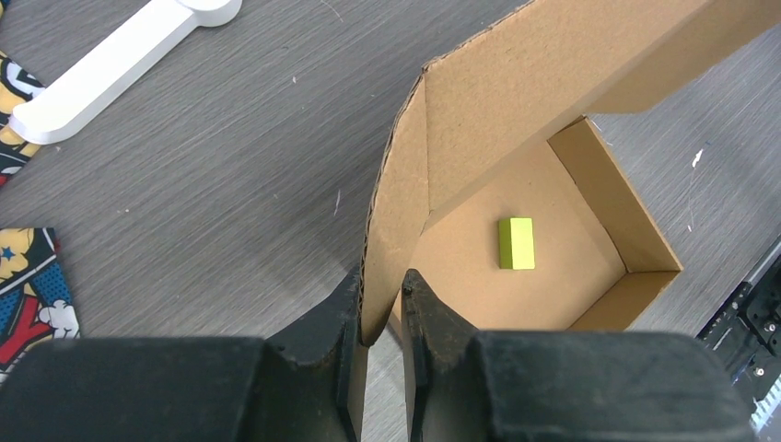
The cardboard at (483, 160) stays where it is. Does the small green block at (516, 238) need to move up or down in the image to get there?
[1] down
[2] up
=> 2
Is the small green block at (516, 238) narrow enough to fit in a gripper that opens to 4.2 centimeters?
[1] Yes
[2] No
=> 1
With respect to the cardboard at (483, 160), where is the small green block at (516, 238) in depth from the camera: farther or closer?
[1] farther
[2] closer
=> 1
